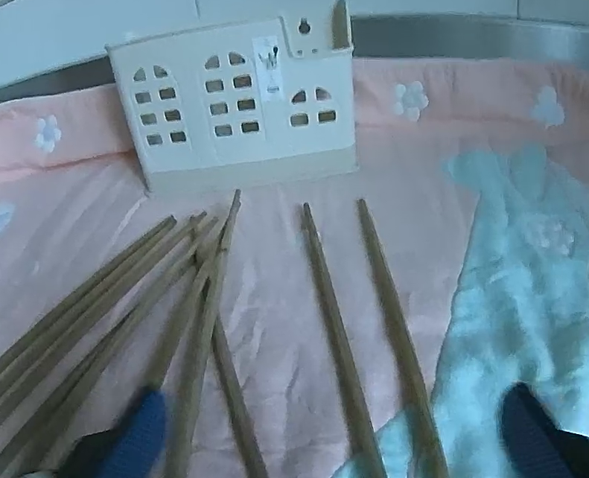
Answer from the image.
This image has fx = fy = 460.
straight-line distance point (526, 101) to point (102, 246) (inches)	16.3
Distance (point (448, 379), the holder at (235, 117)) (inches)	10.0
closer to viewer point (576, 69) vs point (13, 43)	point (576, 69)
direct distance point (196, 48)–point (576, 69) (inches)	14.2
lens-to-point (526, 101) distance (inches)	15.9
